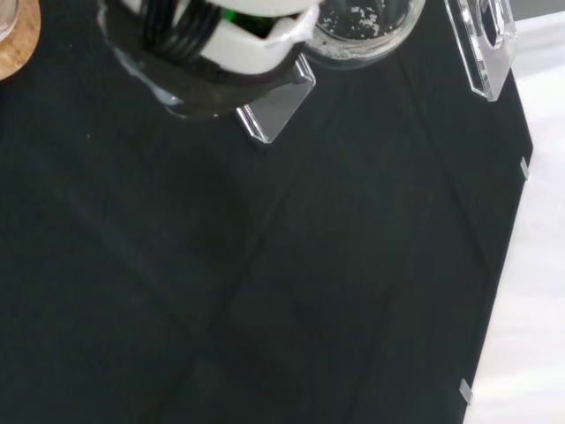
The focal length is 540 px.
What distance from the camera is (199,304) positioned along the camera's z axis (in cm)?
38.4

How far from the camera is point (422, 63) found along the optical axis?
0.663 m

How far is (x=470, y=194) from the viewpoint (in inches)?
30.31

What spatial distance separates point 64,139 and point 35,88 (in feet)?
0.100

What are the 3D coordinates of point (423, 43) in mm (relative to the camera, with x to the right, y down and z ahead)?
(169, -208, 667)

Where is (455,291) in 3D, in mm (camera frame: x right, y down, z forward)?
(223, 103, 714)

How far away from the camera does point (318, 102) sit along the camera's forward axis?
498 millimetres

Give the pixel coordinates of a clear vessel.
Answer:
(358,24)

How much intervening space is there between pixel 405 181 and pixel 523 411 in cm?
32.3

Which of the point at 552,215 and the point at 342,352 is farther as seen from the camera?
the point at 552,215

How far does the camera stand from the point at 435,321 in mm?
669

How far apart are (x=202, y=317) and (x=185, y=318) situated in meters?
0.015

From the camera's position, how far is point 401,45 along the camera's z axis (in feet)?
2.040

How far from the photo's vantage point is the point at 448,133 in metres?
0.715

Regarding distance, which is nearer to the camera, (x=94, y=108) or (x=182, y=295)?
(x=94, y=108)

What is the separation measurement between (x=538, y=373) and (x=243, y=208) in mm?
492

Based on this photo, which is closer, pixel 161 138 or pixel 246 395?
pixel 161 138

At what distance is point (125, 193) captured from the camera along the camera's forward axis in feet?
1.114
